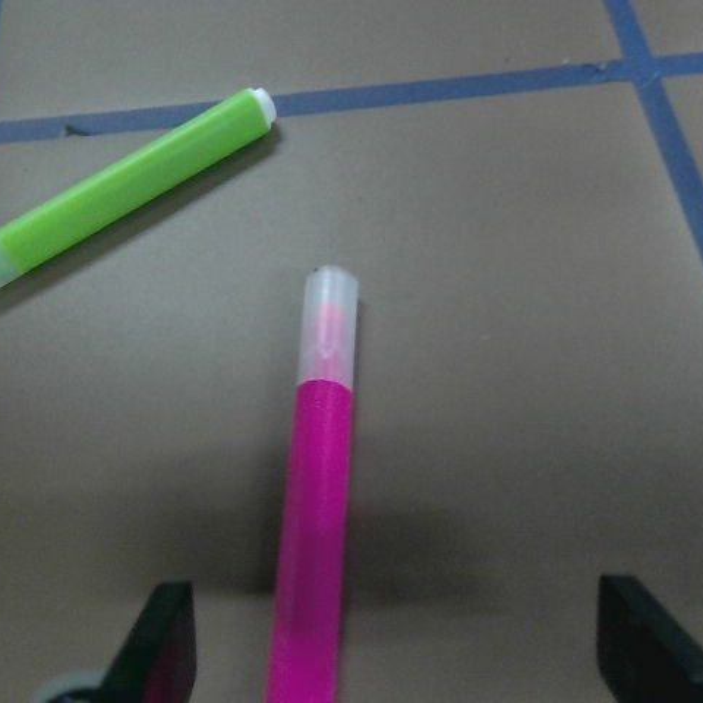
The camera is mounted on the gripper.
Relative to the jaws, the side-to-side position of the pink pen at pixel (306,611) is 0.8 inches to the left.
